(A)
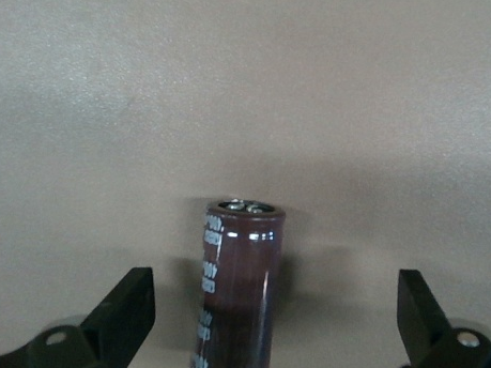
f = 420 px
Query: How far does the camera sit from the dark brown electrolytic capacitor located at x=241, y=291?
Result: 14.1 centimetres
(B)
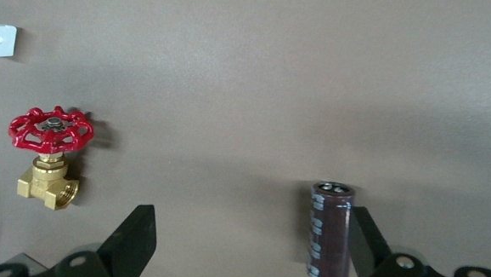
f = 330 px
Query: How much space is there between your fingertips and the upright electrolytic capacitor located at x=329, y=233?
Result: 7.4 centimetres
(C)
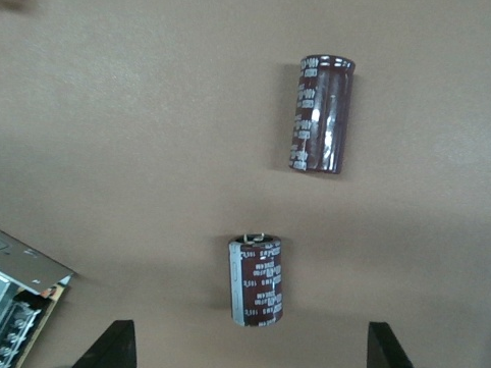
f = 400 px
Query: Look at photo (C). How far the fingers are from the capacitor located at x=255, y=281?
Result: 5.3 centimetres
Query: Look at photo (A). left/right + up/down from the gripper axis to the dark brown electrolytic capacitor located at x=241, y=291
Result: left 1.0 centimetres; up 1.1 centimetres
